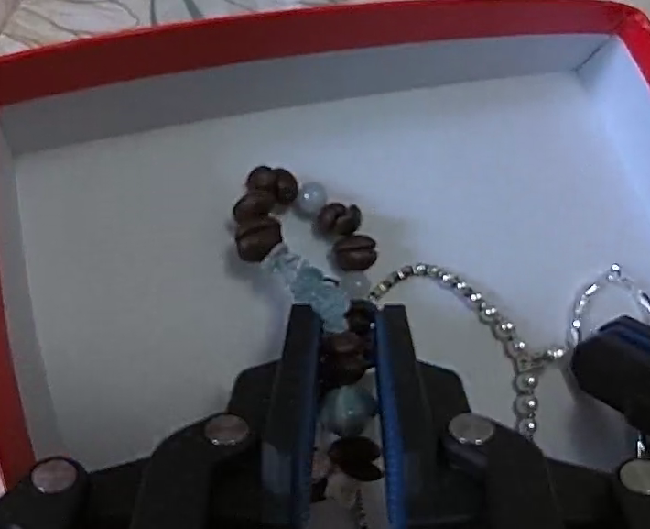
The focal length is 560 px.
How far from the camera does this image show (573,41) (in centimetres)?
16.7

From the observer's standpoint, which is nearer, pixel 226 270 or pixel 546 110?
pixel 226 270

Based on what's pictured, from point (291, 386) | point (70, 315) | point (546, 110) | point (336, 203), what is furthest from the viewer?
point (546, 110)

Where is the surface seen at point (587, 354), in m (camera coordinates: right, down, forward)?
(0.071, 0.027, 0.142)

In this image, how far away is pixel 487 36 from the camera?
150mm

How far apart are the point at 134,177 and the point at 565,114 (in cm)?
14.6

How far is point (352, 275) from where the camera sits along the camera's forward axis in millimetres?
142

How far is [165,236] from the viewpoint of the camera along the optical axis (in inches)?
5.14

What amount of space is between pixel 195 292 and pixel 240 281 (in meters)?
0.011

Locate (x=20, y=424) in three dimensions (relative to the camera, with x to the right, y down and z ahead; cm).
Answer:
(-5.5, 3.1, 8.9)

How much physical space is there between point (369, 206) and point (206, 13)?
77 mm

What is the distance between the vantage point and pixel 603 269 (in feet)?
0.546

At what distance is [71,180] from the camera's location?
12.7 centimetres

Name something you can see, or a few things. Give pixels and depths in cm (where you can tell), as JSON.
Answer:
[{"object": "beaded bracelet", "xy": [300, 225]}, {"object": "red box", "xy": [300, 28], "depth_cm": 12.3}]

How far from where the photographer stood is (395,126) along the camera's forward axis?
0.158m

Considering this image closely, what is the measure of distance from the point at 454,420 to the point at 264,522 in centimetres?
3.3

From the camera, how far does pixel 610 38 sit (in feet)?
0.560

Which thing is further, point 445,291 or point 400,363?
point 445,291
